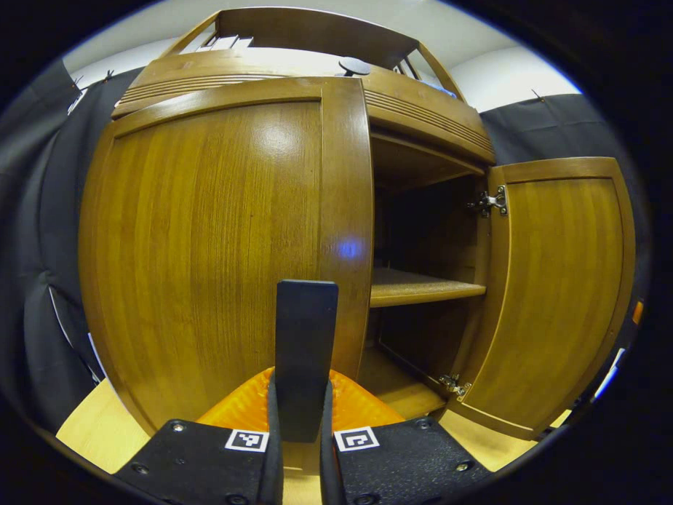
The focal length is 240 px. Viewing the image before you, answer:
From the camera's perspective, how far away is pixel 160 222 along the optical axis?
13.5 cm

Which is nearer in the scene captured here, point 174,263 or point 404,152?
point 174,263

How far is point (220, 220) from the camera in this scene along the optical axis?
0.474ft

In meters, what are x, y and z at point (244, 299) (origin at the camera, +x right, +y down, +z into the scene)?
(-0.064, 0.038, 0.151)

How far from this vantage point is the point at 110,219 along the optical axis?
0.405ft

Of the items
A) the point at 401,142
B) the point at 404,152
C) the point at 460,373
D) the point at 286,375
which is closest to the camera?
the point at 286,375

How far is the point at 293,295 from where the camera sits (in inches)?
4.12

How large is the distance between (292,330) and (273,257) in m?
0.065

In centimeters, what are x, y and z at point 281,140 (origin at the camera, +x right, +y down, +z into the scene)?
(-3.7, -9.2, 14.6)

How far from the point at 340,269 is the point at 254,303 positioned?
0.066 meters

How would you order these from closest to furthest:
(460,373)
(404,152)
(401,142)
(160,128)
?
(160,128) < (401,142) < (404,152) < (460,373)

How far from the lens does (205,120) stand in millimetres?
135

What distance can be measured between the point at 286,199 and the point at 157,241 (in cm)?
10.4

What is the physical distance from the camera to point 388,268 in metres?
0.589

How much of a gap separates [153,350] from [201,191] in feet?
0.520

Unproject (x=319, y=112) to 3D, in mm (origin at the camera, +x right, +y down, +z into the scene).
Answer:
(-8, -122, 149)

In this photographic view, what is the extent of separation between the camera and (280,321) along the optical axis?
0.106 m

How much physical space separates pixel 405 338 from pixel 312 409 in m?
0.490

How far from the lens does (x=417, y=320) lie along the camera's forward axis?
49.1cm

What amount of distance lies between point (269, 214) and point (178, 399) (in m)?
0.216

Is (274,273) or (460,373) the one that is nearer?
(274,273)

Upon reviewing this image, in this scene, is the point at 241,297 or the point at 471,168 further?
the point at 471,168

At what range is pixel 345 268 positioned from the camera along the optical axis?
150 millimetres
